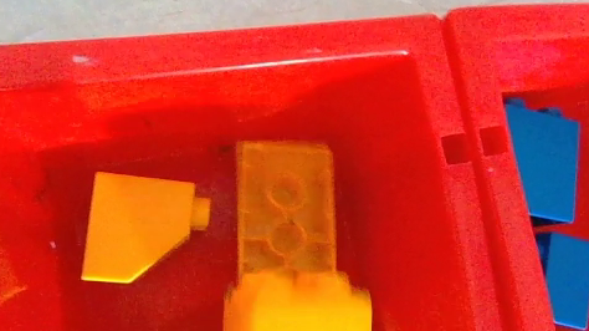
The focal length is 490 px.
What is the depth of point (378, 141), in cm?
14.3
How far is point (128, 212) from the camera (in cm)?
14.2
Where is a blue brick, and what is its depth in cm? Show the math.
Location: (544, 137)
Opposite edges: (541, 113), (564, 221)
Size in pixels = sqrt((564 - 541)^2 + (221 - 113)^2) = 110 px
Physical size ≈ 4.0 cm
Depth = focal length * physical size / size in pixels = 490 * 4.0 / 110 = 17.8 cm
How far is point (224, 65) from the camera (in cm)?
10.8
